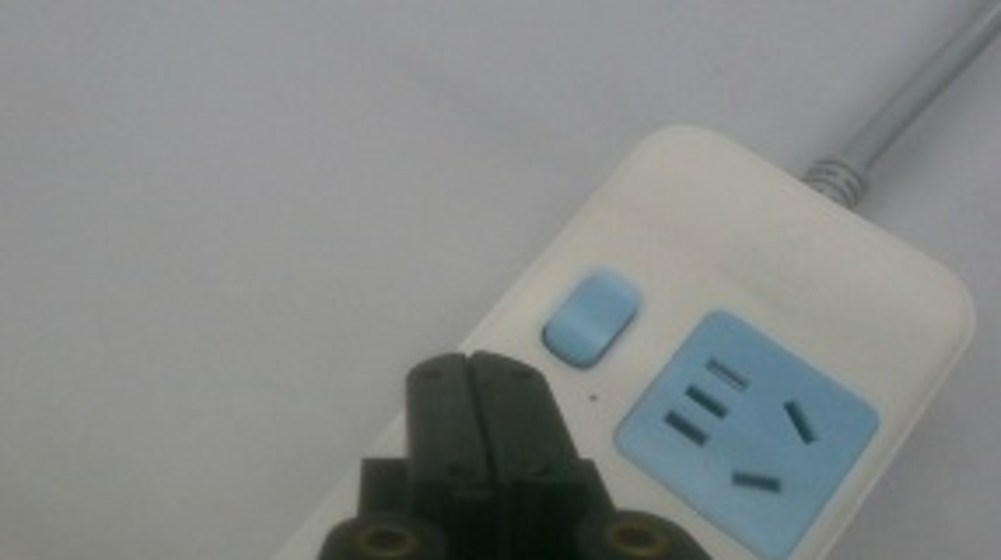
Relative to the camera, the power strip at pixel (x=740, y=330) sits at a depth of 139 millimetres.
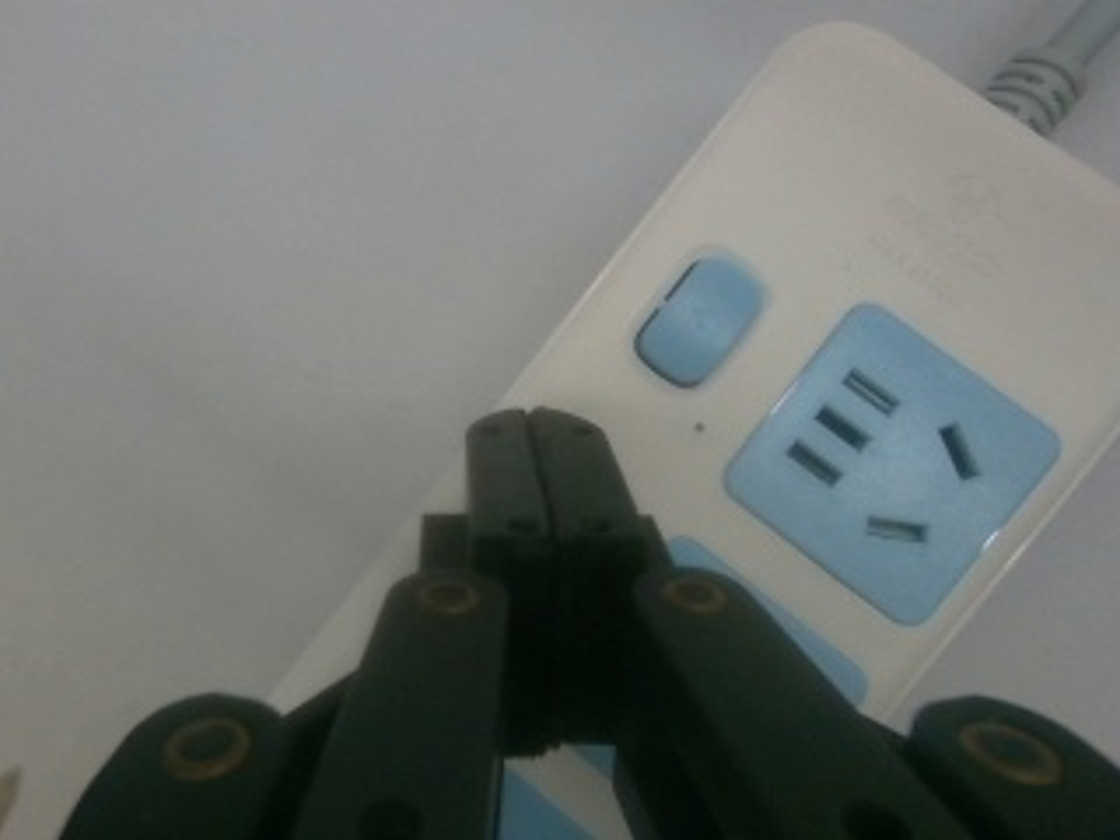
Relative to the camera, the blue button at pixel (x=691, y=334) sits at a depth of 111 millimetres.
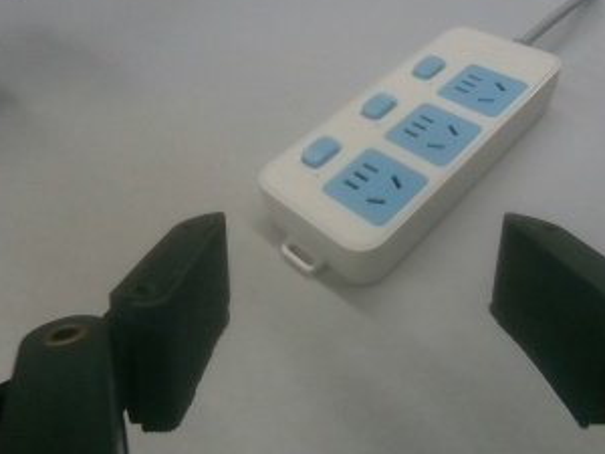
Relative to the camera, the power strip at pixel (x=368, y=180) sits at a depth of 193 millimetres.
